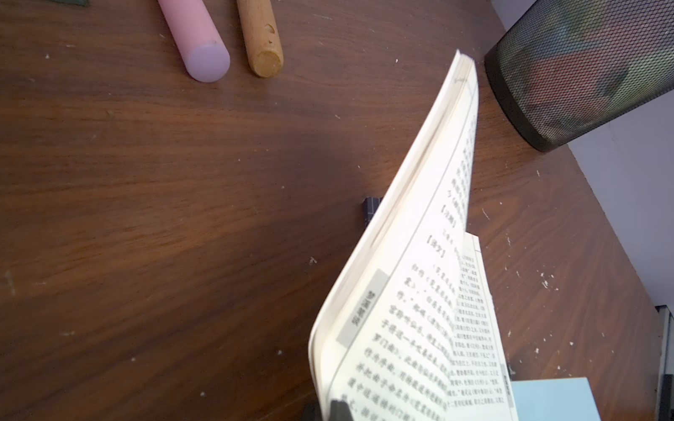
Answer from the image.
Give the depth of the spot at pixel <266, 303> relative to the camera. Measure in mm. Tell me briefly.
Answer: I'd say 144 millimeters.
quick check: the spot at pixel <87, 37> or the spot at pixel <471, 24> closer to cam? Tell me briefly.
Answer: That would be the spot at pixel <87, 37>.
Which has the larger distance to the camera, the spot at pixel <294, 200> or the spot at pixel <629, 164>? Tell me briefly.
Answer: That's the spot at pixel <629, 164>.
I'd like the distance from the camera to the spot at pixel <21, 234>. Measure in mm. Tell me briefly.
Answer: About 106 millimeters.
